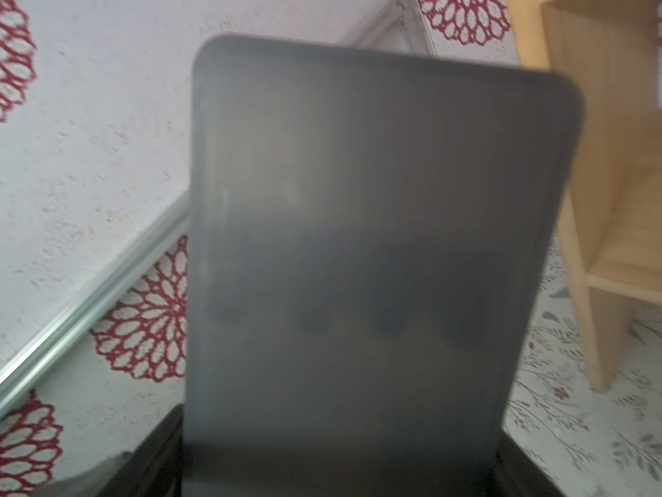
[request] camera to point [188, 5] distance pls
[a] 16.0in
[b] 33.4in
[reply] a
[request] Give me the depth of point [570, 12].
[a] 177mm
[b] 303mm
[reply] a
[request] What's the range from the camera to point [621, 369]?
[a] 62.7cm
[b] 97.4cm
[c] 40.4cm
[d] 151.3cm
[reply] c
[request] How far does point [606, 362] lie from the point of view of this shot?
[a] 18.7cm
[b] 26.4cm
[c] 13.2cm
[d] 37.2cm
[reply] d
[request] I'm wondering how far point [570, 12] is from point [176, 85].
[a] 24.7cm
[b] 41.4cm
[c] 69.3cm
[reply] b
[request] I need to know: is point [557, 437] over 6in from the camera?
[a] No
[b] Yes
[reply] b
